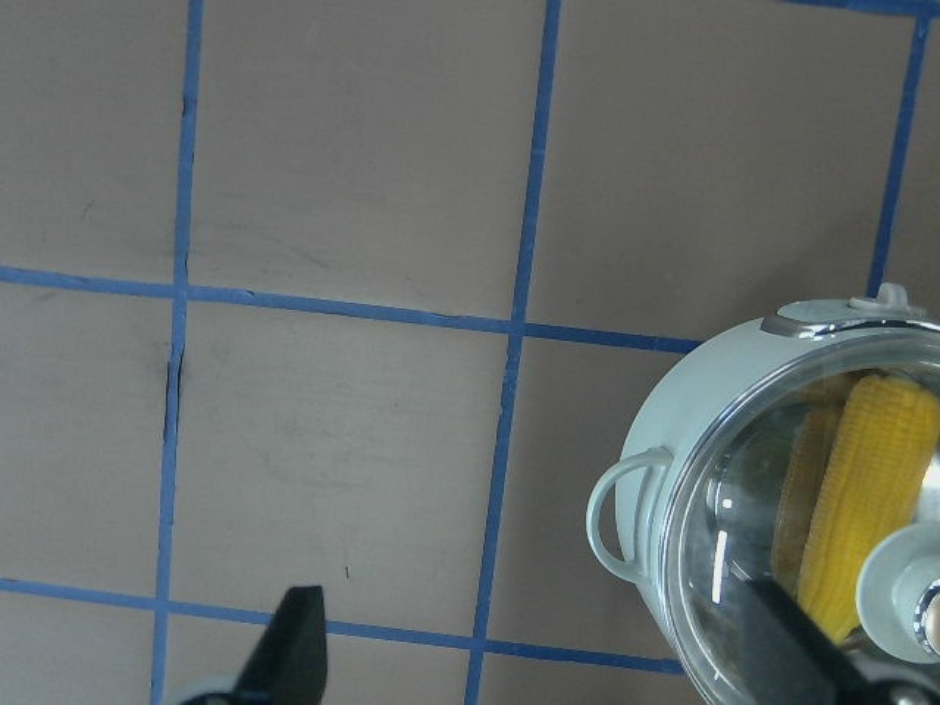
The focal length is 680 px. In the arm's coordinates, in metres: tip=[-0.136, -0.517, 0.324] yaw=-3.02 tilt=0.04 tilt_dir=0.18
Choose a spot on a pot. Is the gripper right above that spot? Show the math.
Pot: at (654, 441)
Spot straight below the gripper: (509, 386)
Gap right in the picture: about 0.082 m
Gap up in the picture: about -0.019 m
Picture right, in the arm's axes = (cos(yaw), sin(yaw)) = (cos(-3.02), sin(-3.02)) = (-0.993, -0.121)
Picture up, in the arm's axes = (-sin(yaw), cos(yaw)) = (0.121, -0.993)
Move = gap right * picture right + gap up * picture up = 0.082 * (-0.993, -0.121) + (-0.019) * (0.121, -0.993) = (-0.084, 0.009) m
Target = tip + move = (-0.136, -0.517) + (-0.084, 0.009) = (-0.220, -0.508) m
Distance to move = sqrt((-0.084)^2 + 0.009^2) = 0.084 m
Lined up (within 0.02 m)? 0.084 >= 0.02, so no
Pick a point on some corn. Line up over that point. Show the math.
Corn: at (861, 494)
Spot straight below the gripper: (509, 386)
Gap right in the picture: about 0.201 m
Gap up in the picture: about -0.050 m
Picture right, in the arm's axes = (cos(yaw), sin(yaw)) = (cos(-3.02), sin(-3.02)) = (-0.993, -0.121)
Picture up, in the arm's axes = (-sin(yaw), cos(yaw)) = (0.121, -0.993)
Move = gap right * picture right + gap up * picture up = 0.201 * (-0.993, -0.121) + (-0.050) * (0.121, -0.993) = (-0.206, 0.025) m
Target = tip + move = (-0.136, -0.517) + (-0.206, 0.025) = (-0.342, -0.492) m
Distance to move = sqrt((-0.206)^2 + 0.025^2) = 0.208 m
Lined up before moving (within 0.02 m)? 0.208 >= 0.02, so no
